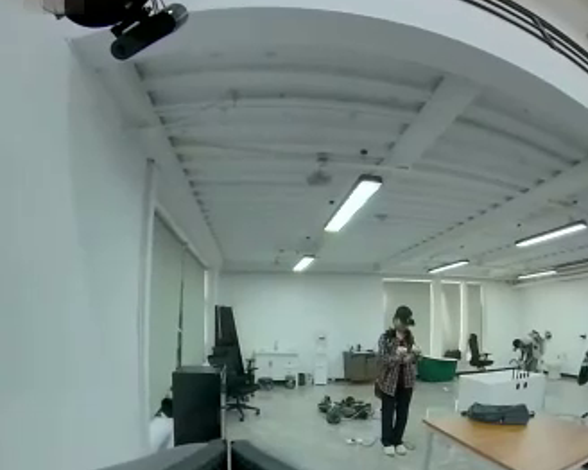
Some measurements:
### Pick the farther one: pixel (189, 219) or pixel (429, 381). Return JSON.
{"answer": "pixel (429, 381)"}

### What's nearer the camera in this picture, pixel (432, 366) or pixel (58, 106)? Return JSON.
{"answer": "pixel (58, 106)"}

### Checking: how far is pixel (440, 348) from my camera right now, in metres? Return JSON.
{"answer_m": 4.98}

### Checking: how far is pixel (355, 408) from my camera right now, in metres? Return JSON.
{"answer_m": 3.41}

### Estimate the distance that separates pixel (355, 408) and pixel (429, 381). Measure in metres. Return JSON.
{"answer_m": 2.85}

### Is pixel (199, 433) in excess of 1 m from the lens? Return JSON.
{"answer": true}

